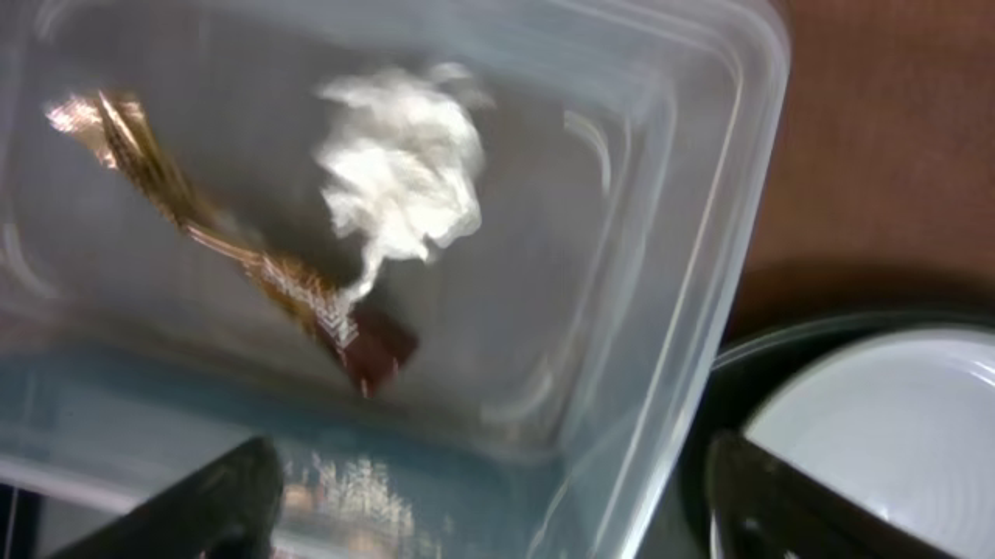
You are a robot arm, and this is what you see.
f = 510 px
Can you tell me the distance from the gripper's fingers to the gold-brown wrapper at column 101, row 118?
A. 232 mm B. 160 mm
A
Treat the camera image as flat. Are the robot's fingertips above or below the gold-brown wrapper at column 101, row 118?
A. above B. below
B
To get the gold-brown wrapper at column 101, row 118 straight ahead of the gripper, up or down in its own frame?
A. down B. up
B
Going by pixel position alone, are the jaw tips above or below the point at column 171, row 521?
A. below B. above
B
